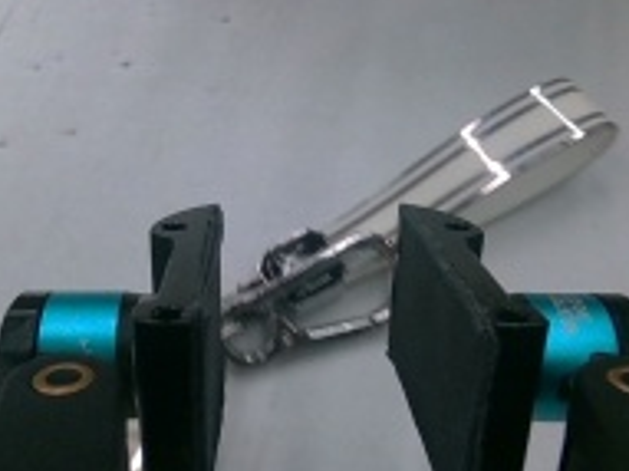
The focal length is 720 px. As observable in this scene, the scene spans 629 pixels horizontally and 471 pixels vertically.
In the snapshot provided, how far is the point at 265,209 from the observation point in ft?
0.591

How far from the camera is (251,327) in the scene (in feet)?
0.516

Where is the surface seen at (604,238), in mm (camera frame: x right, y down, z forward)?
(69, 1, 179)

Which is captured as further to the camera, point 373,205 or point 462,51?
point 462,51

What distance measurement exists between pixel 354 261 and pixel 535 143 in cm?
5.4

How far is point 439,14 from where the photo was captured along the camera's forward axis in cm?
21.8

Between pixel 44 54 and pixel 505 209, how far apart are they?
5.40 inches

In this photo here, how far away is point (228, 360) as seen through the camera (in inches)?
6.22

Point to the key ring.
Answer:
[298,298]

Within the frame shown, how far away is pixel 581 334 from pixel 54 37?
18.1 cm

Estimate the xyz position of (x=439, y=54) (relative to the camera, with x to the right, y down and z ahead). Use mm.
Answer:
(35, -51, 210)

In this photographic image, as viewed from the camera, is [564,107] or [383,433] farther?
[564,107]

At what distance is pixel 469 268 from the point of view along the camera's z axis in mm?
91

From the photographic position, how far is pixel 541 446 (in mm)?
146

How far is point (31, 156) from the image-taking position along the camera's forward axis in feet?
0.612

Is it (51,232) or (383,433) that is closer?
(383,433)

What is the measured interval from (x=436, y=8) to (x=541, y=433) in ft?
0.427

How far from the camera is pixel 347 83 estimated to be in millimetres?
203
